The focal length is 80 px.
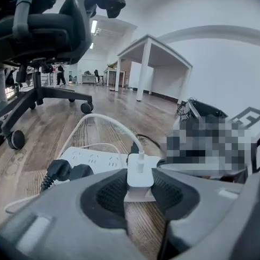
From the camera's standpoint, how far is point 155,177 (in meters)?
0.084

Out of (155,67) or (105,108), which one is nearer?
(105,108)

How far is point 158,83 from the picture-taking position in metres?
1.705

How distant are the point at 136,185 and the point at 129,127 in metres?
0.266

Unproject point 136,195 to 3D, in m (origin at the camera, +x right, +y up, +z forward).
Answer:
(0.007, -0.096, 0.099)

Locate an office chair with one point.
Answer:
(48, 38)

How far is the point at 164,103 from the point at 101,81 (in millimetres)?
3754

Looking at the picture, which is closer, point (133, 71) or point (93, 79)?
point (133, 71)

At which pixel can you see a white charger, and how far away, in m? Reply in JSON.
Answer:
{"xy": [140, 178], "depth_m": 0.090}

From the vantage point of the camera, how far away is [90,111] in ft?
1.494

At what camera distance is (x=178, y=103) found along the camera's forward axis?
1.315 meters

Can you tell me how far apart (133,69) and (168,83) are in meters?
1.510

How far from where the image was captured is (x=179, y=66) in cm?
111.9

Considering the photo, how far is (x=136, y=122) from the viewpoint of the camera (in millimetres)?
395

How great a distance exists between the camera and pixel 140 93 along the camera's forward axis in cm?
87.3

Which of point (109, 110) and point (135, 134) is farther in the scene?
point (109, 110)

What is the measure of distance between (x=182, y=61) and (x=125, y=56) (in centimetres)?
94.3

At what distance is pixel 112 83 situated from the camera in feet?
14.118

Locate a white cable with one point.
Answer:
[113, 121]

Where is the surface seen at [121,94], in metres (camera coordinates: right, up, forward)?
(-0.150, 0.598, 1.293)

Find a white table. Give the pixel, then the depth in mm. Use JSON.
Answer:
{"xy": [152, 59], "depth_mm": 1132}
